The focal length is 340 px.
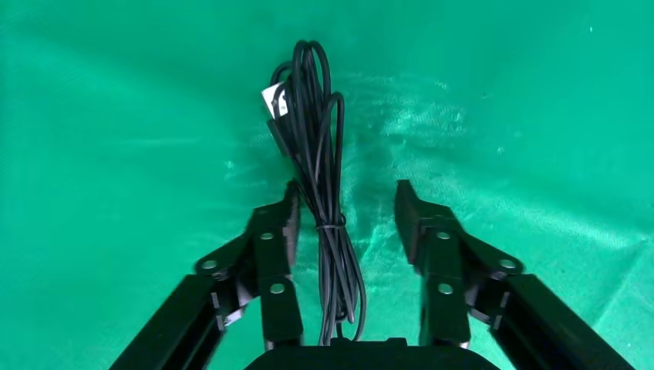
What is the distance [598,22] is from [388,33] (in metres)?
0.103

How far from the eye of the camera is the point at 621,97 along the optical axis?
17.1 centimetres

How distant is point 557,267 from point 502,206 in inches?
2.16

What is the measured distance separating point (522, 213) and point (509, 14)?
102 millimetres

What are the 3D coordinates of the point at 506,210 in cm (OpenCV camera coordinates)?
(9.7, 1.2, 18.4)

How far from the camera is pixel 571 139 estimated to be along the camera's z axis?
6.90 inches

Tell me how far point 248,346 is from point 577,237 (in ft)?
0.657

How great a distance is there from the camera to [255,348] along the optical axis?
0.197 meters

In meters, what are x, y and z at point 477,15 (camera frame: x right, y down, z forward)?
(0.069, -0.081, 0.156)

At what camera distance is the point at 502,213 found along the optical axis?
0.605ft

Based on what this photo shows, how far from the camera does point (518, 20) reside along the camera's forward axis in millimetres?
157

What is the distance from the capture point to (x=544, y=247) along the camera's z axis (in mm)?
191

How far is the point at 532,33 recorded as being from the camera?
0.159 m

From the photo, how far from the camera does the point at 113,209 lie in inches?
6.68

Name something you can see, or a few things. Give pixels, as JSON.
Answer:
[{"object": "thin black cord", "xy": [320, 169]}]
